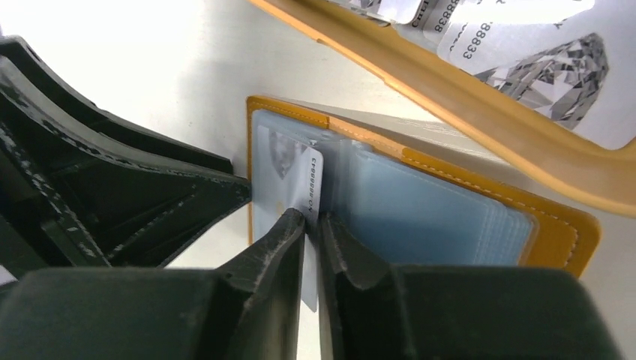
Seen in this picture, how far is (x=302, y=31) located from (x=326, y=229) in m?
0.07

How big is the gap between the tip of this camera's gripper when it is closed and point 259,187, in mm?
43

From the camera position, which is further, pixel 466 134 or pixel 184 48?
pixel 184 48

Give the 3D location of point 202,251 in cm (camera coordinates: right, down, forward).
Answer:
(-9.3, 6.0, 26.5)

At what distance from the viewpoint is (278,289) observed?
0.08 meters

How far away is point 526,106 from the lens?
3.84 inches

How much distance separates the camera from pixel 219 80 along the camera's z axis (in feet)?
0.64

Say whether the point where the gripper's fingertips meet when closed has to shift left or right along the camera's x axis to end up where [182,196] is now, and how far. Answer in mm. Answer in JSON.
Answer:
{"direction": "left", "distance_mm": 62}

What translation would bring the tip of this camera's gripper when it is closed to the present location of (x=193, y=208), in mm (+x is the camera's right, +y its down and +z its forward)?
(-59, -3, 12)

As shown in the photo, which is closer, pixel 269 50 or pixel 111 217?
pixel 111 217

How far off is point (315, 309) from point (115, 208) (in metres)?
0.11

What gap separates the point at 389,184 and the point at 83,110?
0.14 m

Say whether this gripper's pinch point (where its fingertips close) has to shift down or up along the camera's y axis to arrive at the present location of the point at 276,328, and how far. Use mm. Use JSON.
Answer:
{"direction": "down", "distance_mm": 17}

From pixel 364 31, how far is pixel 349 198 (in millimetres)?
67

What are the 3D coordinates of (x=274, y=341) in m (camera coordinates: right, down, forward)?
(-0.009, 0.037, 0.073)

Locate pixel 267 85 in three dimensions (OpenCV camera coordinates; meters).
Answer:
(-0.025, -0.049, 0.171)

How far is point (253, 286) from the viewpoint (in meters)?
0.07

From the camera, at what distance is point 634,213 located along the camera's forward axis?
64mm

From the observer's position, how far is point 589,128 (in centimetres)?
9.0

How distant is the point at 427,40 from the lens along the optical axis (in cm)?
11.2

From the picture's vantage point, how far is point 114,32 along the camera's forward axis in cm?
25.7

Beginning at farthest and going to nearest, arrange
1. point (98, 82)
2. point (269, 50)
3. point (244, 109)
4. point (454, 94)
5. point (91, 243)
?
point (98, 82), point (244, 109), point (269, 50), point (91, 243), point (454, 94)

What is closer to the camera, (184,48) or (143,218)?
(143,218)

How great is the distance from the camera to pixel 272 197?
0.558 ft

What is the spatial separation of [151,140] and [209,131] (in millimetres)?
50

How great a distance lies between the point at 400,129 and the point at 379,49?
0.112 ft

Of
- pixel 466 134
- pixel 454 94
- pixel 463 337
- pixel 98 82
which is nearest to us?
pixel 463 337
